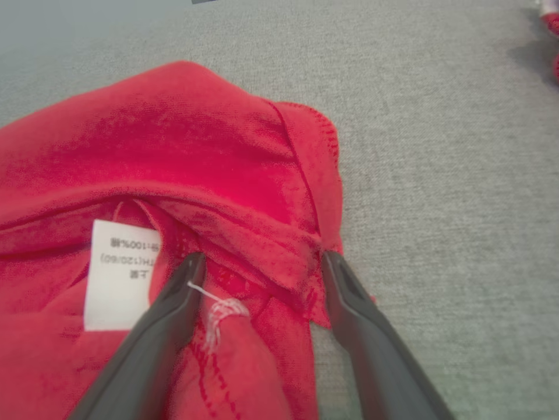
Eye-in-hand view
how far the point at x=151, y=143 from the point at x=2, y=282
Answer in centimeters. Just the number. 8.0
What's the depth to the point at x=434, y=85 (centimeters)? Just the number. 14.4
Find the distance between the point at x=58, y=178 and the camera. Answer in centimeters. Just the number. 10.3
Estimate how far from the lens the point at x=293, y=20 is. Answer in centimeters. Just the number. 20.8
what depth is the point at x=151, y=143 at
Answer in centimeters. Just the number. 10.0
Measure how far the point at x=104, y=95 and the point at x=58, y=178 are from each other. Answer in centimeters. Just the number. 3.6
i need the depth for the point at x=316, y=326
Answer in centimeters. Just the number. 8.9
